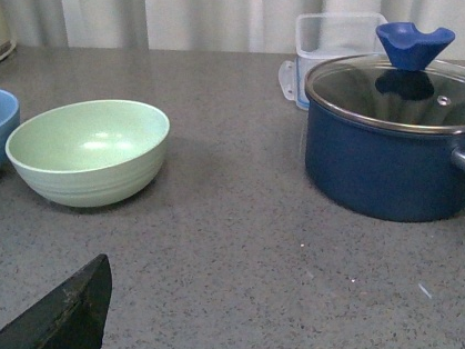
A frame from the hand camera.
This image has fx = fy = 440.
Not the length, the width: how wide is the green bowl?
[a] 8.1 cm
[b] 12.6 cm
[b] 12.6 cm
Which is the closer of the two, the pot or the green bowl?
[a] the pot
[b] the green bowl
[a] the pot
